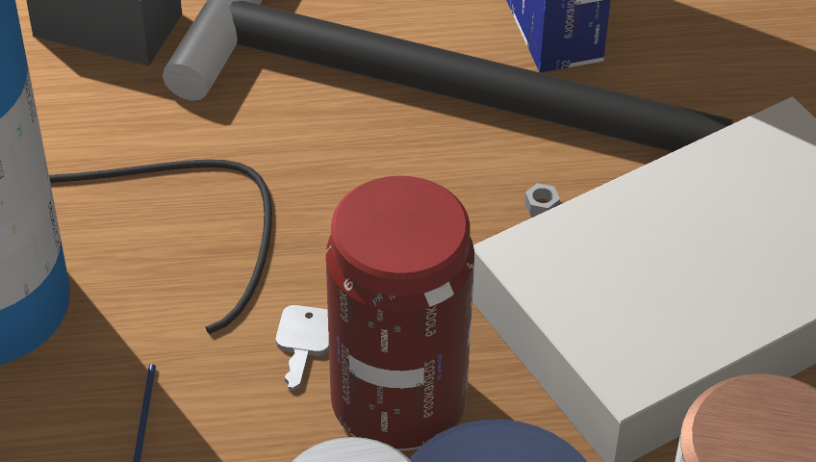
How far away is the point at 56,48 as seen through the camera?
109.1 centimetres

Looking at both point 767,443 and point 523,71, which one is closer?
point 767,443

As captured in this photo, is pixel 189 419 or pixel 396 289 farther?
pixel 189 419

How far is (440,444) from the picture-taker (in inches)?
35.03

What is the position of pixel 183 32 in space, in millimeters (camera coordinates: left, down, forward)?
(129, -114, 1101)

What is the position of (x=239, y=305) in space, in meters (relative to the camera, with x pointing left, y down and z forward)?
(0.085, 0.037, 0.962)

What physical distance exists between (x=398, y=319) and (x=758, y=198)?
0.232 meters

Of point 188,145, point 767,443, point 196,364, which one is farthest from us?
point 188,145

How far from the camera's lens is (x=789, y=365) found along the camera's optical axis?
930 millimetres

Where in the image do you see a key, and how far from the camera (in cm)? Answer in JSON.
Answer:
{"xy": [302, 338], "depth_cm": 94.9}

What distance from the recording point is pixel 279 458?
2.971ft

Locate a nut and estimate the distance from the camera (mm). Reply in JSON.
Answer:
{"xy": [541, 194], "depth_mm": 1015}

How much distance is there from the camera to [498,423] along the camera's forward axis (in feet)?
2.938

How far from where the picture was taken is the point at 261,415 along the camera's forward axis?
0.922 m

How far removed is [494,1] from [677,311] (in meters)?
0.279

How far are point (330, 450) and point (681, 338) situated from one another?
0.675 ft

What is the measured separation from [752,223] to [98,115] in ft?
1.185

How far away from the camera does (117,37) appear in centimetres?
107.3

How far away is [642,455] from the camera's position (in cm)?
90.7
